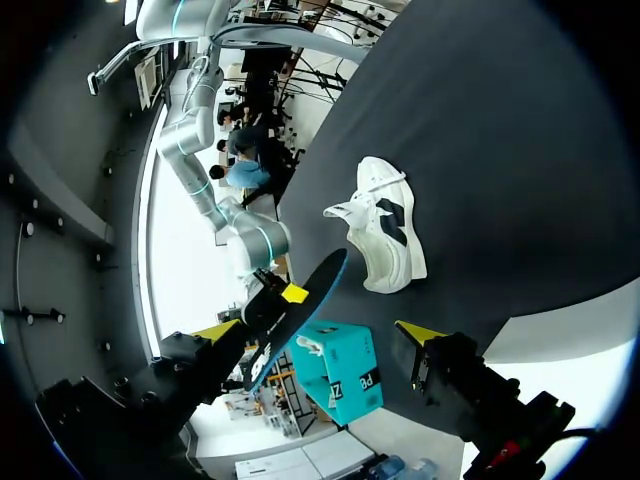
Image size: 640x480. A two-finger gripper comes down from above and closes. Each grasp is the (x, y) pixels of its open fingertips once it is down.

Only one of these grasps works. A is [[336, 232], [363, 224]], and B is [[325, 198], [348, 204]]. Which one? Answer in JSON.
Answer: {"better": "A", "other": "slips"}

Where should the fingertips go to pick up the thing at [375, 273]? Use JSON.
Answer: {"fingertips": [[343, 194], [347, 229]]}

